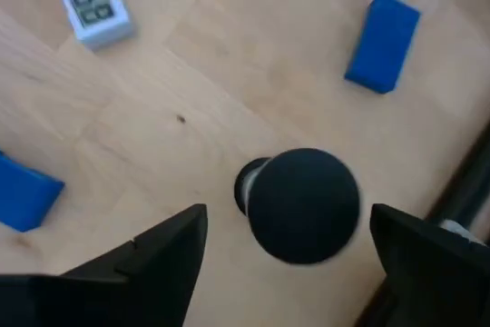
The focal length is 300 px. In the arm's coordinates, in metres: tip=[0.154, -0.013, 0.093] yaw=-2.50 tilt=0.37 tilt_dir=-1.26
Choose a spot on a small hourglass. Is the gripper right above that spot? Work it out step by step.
Small hourglass: at (303, 204)
Spot straight below the gripper: (288, 214)
Offset right in the image ≈ 0.003 m
Offset up in the image ≈ 0.005 m
Image right, in the arm's axes = (cos(yaw), sin(yaw)) = (cos(-2.50), sin(-2.50)) = (-0.801, -0.598)
Image up, in the arm's axes = (-sin(yaw), cos(yaw)) = (0.598, -0.801)
Move = offset right × image right + offset up × image up = 0.003 × (-0.801, -0.598) + 0.005 × (0.598, -0.801) = (0.001, -0.006) m
New position = tip + move = (0.154, -0.013) + (0.001, -0.006) = (0.155, -0.019) m
Distance to move = √(0.001² + (-0.006)²) = 0.006 m
Lined up (within 0.02 m)? 0.006 < 0.02, so yes
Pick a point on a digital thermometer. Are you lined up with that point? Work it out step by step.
Digital thermometer: at (98, 18)
Spot straight below the gripper: (288, 214)
Offset right in the image ≈ -0.105 m
Offset up in the image ≈ 0.112 m
Image right, in the arm's axes = (cos(yaw), sin(yaw)) = (cos(-2.50), sin(-2.50)) = (-0.801, -0.598)
Image up, in the arm's axes = (-sin(yaw), cos(yaw)) = (0.598, -0.801)
Move = offset right × image right + offset up × image up = -0.105 × (-0.801, -0.598) + 0.112 × (0.598, -0.801) = (0.151, -0.027) m
New position = tip + move = (0.154, -0.013) + (0.151, -0.027) = (0.305, -0.040) m
Distance to move = √(0.151² + (-0.027)²) = 0.153 m
Lined up (within 0.02 m)? 0.153 ≥ 0.02, so no
